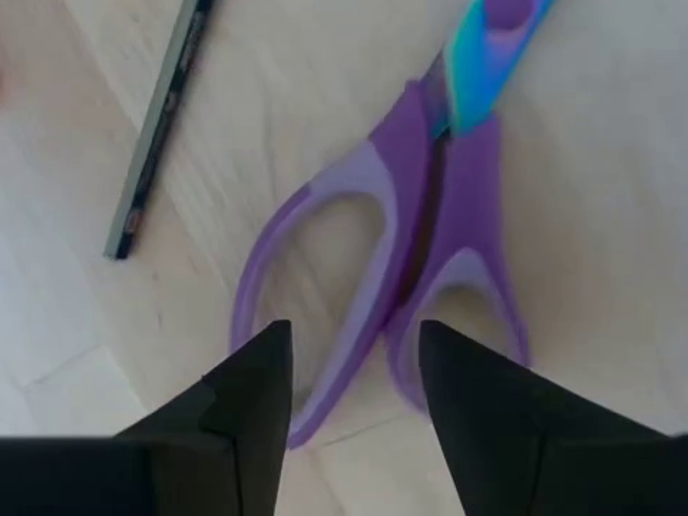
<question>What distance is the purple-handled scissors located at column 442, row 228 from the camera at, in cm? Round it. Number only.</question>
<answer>11</answer>
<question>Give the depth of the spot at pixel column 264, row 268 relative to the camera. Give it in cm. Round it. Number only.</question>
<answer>12</answer>
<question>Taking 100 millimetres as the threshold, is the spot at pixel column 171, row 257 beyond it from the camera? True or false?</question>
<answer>true</answer>
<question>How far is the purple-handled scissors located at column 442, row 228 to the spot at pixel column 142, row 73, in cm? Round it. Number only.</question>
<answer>9</answer>
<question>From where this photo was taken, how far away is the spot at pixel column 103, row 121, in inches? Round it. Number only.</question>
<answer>5</answer>
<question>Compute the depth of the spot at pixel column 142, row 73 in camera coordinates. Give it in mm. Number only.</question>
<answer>122</answer>
